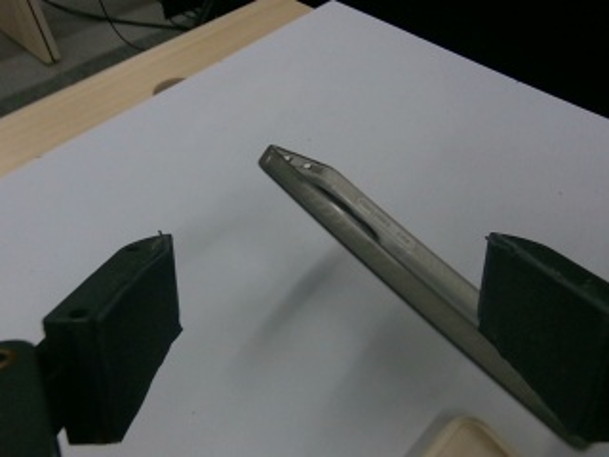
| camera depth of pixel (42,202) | 30.4 centimetres |
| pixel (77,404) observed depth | 6.8 centimetres |
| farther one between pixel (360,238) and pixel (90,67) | Pixel (90,67) |
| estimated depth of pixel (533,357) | 8.2 centimetres |
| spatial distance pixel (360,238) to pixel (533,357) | 9.5 centimetres |
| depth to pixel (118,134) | 35.2 centimetres |
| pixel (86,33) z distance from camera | 161.7 centimetres |
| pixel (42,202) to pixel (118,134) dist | 8.7 centimetres |
